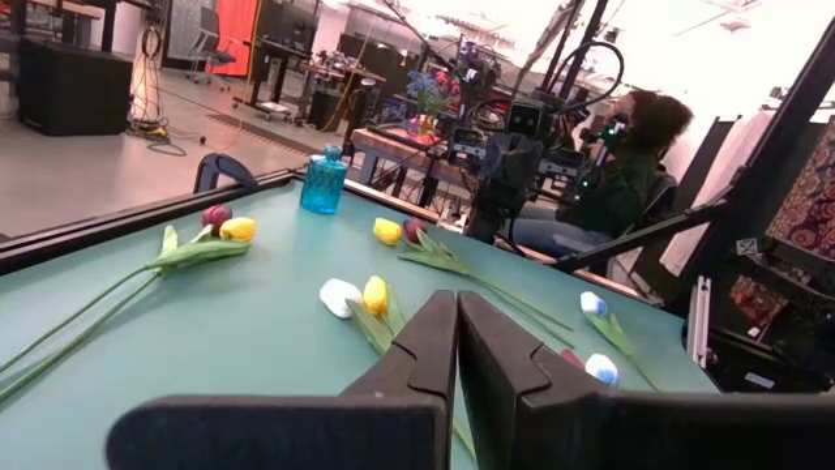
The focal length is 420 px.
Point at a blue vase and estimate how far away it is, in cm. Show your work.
Pixel: (326, 169)
Endpoints: (307, 175), (343, 183)
Size in pixels = √((343 - 307)² + (183 - 175)²) = 37 px
Real size ≈ 5.8 cm
Distance from the camera = focal length · real size / size in pixels = 420 · 5.8 / 37 = 65.8 cm
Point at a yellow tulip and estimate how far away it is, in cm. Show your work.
Pixel: (239, 227)
Endpoints: (221, 229), (255, 229)
Size in pixels = 255 - 221 = 34 px
Real size ≈ 3.7 cm
Distance from the camera = focal length · real size / size in pixels = 420 · 3.7 / 34 = 45.7 cm
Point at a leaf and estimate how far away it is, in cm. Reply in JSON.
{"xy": [379, 334], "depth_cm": 40.6}
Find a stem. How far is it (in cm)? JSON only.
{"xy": [47, 334], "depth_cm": 28.8}
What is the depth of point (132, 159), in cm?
296.0
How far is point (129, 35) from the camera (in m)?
3.85
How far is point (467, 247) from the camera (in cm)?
73.6
